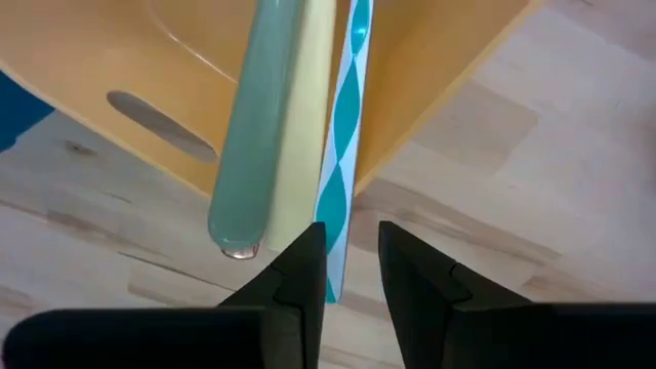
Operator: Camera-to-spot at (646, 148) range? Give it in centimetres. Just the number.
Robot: 18.9
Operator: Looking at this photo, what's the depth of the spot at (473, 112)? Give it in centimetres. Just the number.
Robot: 18.6
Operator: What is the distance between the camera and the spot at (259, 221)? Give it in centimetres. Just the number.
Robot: 11.2
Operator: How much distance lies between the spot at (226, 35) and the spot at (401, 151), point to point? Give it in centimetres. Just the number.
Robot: 11.6
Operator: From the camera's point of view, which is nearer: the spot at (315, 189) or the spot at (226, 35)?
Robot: spot at (315, 189)
